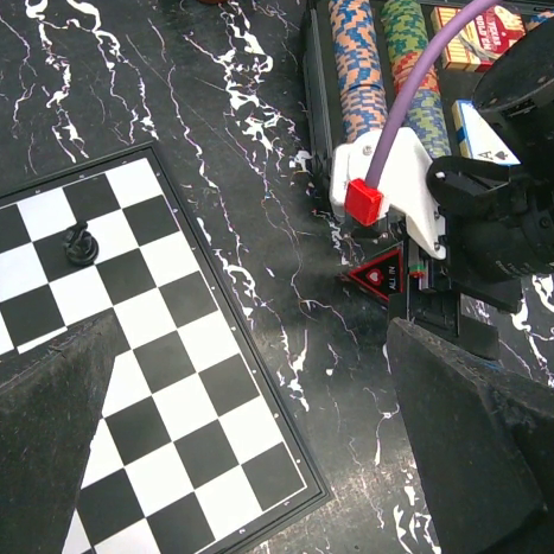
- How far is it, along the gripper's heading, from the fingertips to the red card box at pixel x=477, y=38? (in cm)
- 36.0cm.
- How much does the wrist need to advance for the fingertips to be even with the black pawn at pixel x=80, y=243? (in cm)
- 14.6cm.
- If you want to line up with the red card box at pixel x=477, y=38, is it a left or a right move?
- Right.
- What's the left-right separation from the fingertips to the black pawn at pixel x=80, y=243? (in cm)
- Left: 12.5cm.
